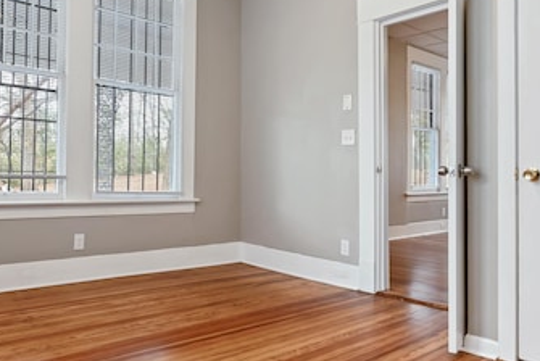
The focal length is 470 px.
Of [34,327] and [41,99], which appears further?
[41,99]

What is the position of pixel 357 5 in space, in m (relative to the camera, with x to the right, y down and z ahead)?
(0.68, -1.38, 3.67)

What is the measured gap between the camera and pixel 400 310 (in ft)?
10.3

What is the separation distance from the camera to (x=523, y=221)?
2258mm

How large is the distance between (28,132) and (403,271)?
11.1ft

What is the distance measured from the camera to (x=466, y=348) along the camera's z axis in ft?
7.92

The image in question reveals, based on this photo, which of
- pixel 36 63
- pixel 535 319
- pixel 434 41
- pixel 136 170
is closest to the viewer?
pixel 535 319

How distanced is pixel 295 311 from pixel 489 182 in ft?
4.64

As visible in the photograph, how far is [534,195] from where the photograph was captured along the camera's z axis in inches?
87.6

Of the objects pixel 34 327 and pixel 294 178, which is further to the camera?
pixel 294 178

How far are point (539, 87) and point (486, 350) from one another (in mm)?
1273

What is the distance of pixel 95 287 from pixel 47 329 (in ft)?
3.20

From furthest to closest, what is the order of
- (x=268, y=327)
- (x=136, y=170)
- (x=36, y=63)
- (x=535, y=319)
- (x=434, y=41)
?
(x=434, y=41), (x=136, y=170), (x=36, y=63), (x=268, y=327), (x=535, y=319)

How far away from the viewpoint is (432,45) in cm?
680

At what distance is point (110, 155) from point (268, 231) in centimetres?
162

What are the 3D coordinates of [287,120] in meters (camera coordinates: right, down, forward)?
(0.15, -0.56, 4.28)

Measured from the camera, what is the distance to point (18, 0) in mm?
3404

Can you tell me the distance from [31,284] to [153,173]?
53.9 inches

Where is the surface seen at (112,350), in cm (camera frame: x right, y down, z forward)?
(-78, 83, 228)

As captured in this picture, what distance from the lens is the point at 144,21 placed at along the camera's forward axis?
4.11m

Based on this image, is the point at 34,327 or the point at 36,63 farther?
the point at 36,63

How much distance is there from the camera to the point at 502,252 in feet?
7.56

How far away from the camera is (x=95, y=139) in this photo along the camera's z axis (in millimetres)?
3841
